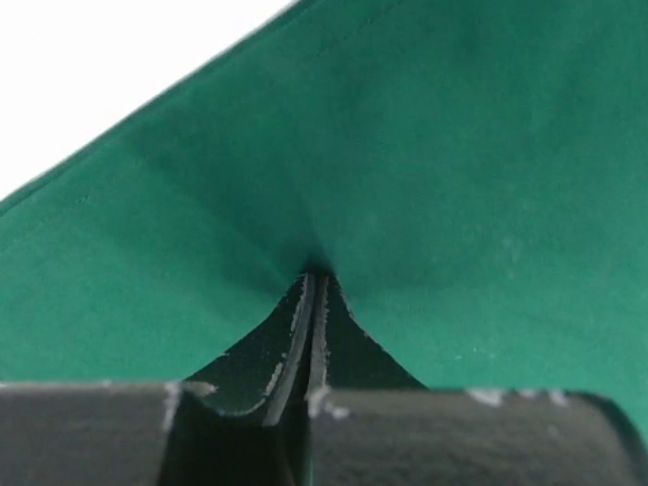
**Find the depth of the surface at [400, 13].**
9.6cm

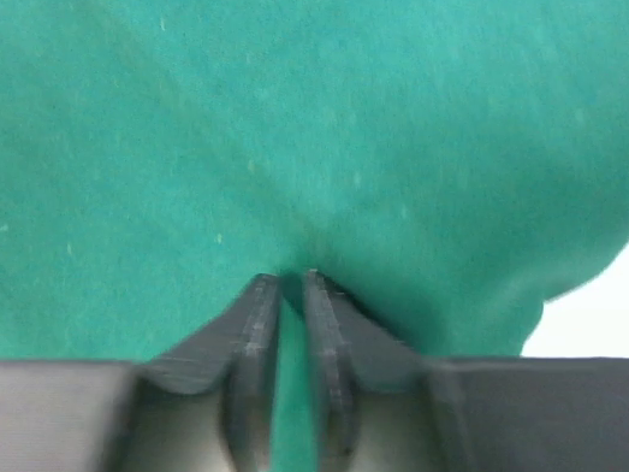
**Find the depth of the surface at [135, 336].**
18.5cm

